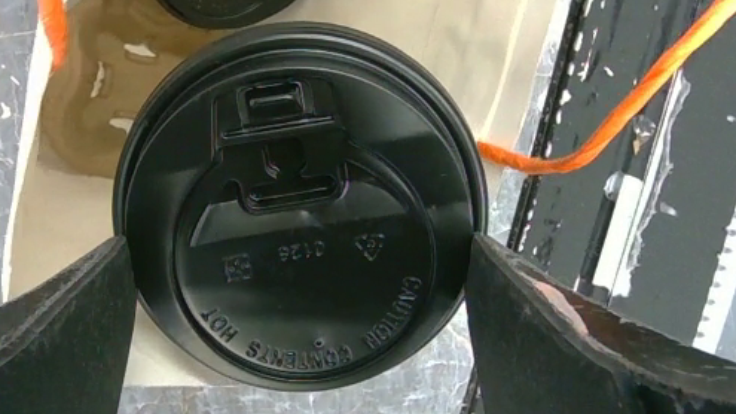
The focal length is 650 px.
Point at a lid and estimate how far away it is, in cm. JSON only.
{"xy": [301, 189], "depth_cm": 14.0}
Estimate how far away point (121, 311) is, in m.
0.128
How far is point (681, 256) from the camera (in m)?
0.385
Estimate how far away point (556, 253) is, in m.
0.399
